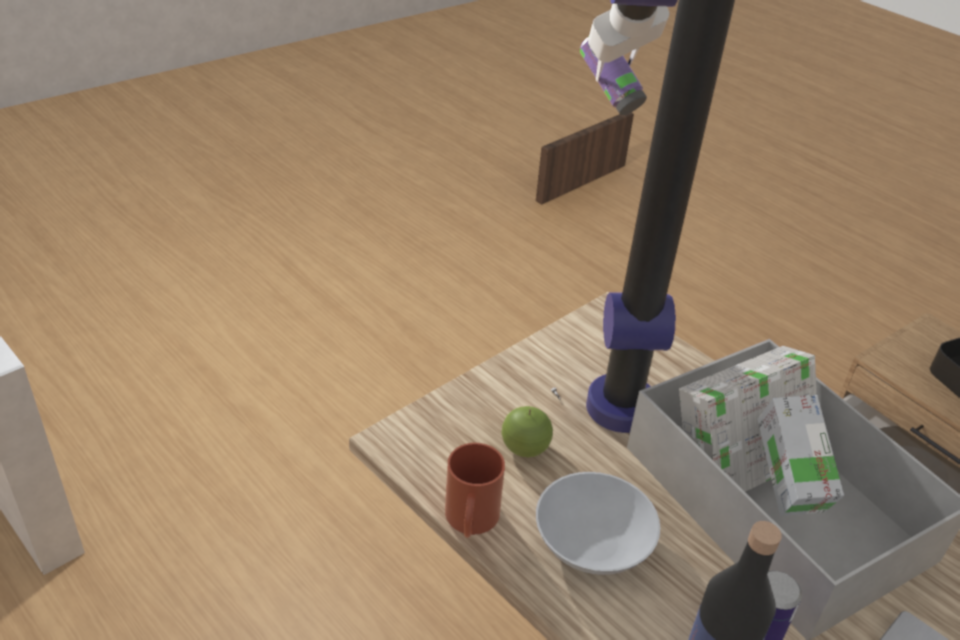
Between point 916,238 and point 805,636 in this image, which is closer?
point 805,636

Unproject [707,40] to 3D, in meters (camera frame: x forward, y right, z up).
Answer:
(1.108, 0.264, 0.324)

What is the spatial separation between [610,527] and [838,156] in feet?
10.45

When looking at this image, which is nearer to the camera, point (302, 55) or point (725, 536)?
point (725, 536)

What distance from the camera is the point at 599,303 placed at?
68.80 inches

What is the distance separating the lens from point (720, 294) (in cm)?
325.0

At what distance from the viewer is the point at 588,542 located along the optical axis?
1321 millimetres

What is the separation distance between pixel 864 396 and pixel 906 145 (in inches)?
89.44

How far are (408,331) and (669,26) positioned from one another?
9.455 feet

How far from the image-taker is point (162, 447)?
257.1 cm

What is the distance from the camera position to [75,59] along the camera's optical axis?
13.262 feet

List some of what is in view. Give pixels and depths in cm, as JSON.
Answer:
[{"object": "bottle", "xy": [741, 592], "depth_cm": 100.9}, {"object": "mug", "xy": [474, 500], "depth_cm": 126.2}]

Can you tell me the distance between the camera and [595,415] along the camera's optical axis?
149.7 cm

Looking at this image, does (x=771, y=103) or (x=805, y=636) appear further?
(x=771, y=103)

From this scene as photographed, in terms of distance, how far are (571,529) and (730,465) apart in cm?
24.3

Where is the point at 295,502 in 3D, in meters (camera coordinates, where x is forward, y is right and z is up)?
(2.452, -0.473, -0.468)

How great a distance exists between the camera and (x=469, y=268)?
10.771 ft

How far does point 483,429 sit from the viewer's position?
148.3 cm
